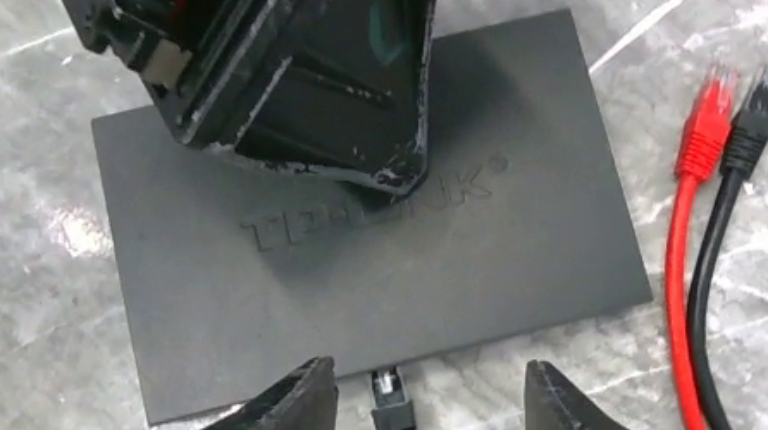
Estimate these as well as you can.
Q: Given the gripper's current pointing direction, how far ahead of the fingertips is the switch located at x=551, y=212? Report lengths in cm.
A: 7.3
Q: Is the spare black plug located at x=755, y=110 sitting left or right of the fingertips?
A: right
Q: The spare red plug located at x=710, y=117 - right of the hand or not? Write 1 for yes and 0 for no.
A: 1
Q: How far must I push the gripper forward so the fingertips line up with the spare red plug located at x=710, y=117? Report lengths in cm.
A: 11.3
Q: After going 20 cm forward, am I still short of the spare black plug located at x=755, y=110? Write 1 for yes and 0 for no.
A: 0
Q: From the wrist camera view, is the switch on the gripper's left side? Write 1 for yes and 0 for no.
A: 0
